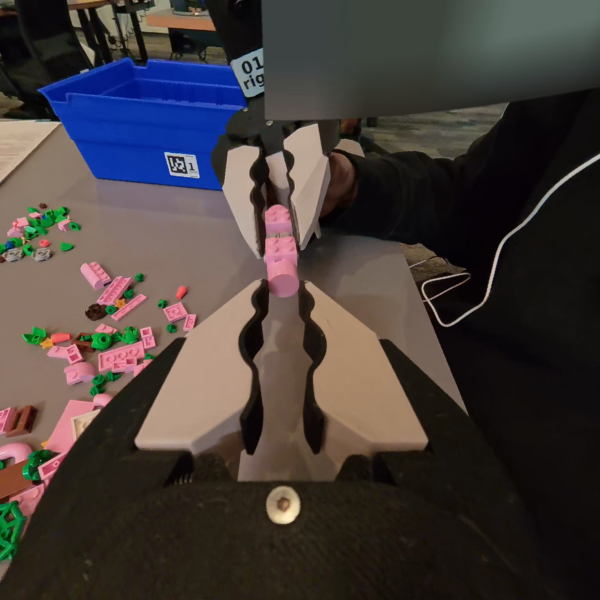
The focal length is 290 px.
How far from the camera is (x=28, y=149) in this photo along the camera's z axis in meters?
0.44

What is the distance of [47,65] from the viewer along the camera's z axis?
5.004 feet

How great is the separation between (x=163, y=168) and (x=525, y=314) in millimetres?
420

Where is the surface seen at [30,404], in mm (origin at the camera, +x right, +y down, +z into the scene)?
(-183, 71, 185)

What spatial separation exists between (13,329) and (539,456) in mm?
386

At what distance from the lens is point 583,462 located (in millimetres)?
159

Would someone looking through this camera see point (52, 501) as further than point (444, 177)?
No

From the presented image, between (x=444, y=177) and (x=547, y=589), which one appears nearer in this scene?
(x=547, y=589)

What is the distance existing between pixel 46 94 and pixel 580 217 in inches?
19.98

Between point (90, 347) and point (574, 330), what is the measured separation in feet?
1.07

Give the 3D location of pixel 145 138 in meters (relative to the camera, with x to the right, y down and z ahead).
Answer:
(-0.188, -0.194, 0.347)

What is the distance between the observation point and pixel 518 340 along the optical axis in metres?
0.21

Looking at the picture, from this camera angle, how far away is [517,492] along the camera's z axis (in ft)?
0.58

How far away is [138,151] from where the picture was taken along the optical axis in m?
0.36

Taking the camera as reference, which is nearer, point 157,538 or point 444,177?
point 157,538

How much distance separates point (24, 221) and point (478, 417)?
47.2cm

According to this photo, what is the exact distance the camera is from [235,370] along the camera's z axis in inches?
3.19

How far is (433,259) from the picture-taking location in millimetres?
420

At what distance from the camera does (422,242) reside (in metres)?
0.37

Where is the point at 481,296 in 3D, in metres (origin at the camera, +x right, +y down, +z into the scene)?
(0.162, -0.002, 0.265)

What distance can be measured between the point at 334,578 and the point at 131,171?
1.529 ft
